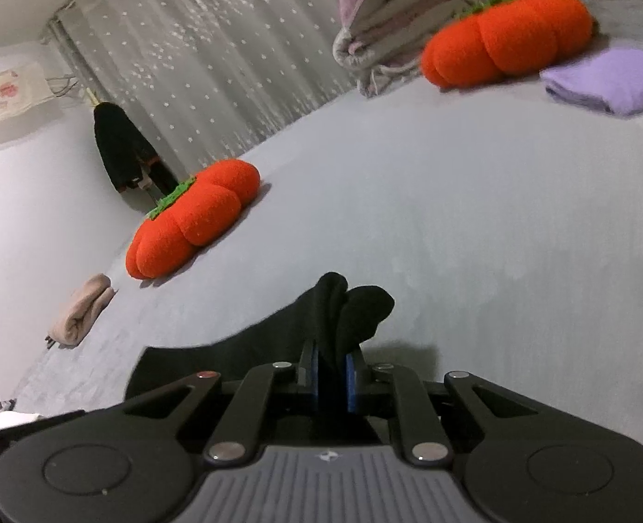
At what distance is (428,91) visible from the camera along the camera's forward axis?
69.3cm

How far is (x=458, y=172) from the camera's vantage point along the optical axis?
34.4 centimetres

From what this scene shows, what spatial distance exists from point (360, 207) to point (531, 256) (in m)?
0.236

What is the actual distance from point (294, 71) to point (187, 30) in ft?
3.031

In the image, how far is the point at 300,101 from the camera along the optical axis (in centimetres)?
235.5

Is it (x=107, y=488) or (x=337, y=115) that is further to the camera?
(x=337, y=115)

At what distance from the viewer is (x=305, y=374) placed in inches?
3.94

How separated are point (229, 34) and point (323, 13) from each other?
2.278ft

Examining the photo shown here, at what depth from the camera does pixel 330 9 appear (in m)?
1.976

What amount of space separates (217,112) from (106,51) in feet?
4.009

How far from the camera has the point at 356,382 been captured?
0.096 meters

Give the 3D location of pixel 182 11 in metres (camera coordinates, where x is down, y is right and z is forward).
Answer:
(-1.897, -1.056, 1.964)

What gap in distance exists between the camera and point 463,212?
0.940ft

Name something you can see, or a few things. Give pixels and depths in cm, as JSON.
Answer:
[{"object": "black garment", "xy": [340, 317], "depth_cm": 14.9}, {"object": "rolled pink towel", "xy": [80, 308], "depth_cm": 78.6}]

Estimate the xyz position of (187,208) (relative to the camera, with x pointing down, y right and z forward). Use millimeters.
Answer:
(-106, -266, 648)

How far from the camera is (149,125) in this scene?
2456 mm

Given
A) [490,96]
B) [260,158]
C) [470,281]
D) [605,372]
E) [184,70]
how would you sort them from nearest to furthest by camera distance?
[605,372] → [470,281] → [490,96] → [260,158] → [184,70]

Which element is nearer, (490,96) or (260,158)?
(490,96)
